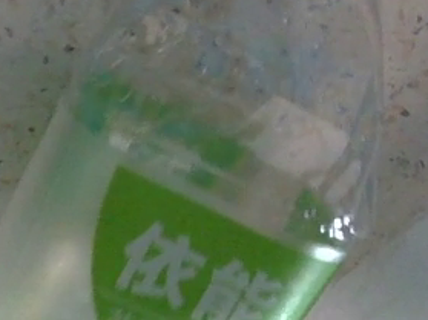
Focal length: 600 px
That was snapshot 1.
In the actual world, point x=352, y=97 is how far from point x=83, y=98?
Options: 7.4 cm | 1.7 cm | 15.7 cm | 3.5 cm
7.4 cm
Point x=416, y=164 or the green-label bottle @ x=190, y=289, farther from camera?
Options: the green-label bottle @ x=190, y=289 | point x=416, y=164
point x=416, y=164
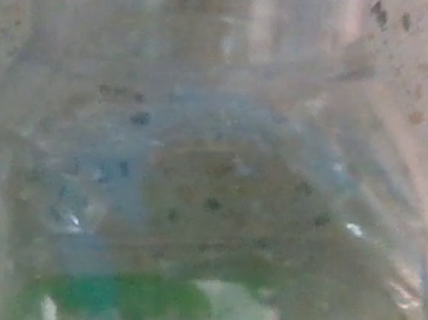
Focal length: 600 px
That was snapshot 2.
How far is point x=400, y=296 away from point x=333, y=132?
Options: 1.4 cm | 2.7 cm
2.7 cm
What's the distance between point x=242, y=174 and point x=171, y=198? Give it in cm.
1.1 cm
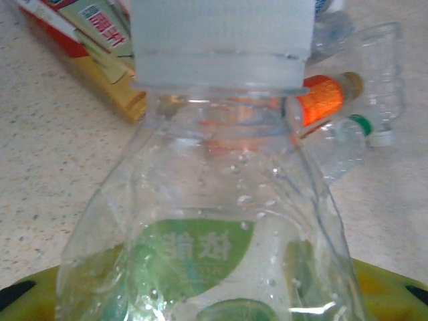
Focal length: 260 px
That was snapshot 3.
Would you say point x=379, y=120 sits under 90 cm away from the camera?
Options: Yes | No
Yes
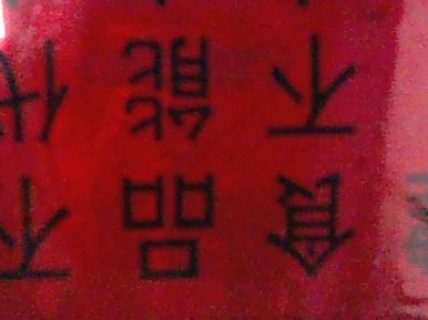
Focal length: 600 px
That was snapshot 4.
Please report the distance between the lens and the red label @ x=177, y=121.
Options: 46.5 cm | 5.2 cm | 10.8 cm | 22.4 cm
5.2 cm
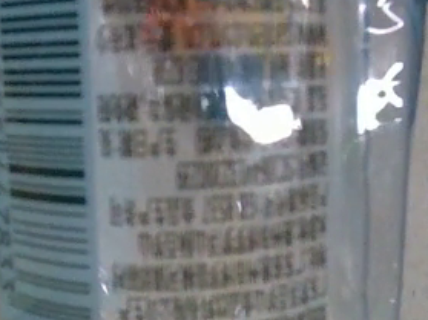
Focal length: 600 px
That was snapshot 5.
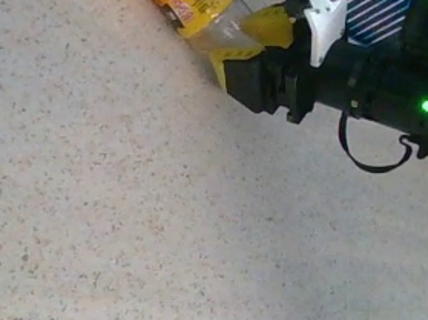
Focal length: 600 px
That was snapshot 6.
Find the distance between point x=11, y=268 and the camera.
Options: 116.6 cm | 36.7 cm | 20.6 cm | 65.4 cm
36.7 cm
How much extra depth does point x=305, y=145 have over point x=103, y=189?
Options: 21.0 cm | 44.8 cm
21.0 cm
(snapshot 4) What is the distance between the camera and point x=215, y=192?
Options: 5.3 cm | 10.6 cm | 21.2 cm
5.3 cm
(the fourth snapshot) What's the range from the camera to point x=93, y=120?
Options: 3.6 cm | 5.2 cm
5.2 cm
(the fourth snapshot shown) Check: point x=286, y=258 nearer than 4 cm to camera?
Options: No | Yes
No
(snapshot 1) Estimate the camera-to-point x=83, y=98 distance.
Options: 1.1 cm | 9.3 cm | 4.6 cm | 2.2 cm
9.3 cm
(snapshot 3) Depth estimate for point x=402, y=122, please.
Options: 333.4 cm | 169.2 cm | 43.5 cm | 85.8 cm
43.5 cm
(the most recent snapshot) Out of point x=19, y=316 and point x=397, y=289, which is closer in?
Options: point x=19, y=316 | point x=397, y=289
point x=19, y=316
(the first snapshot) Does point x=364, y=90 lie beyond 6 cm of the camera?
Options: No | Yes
Yes
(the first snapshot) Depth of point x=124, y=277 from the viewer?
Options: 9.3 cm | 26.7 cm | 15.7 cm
9.3 cm
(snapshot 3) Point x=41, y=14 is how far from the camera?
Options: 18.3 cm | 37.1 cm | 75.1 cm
18.3 cm
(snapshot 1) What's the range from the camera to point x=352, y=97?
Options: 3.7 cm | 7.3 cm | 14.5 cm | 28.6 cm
14.5 cm
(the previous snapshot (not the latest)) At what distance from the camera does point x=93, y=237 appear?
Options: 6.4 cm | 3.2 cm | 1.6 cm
6.4 cm
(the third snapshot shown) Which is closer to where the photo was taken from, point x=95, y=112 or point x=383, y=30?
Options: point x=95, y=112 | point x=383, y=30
point x=95, y=112
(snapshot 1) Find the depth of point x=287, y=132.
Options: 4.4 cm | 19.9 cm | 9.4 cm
9.4 cm
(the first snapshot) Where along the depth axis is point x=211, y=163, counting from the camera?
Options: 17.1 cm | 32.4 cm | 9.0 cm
9.0 cm
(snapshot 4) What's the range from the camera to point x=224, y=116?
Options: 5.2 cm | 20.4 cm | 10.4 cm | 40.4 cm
5.2 cm
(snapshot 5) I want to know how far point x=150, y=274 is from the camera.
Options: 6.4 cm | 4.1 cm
6.4 cm
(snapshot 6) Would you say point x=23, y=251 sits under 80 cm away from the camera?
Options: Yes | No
Yes
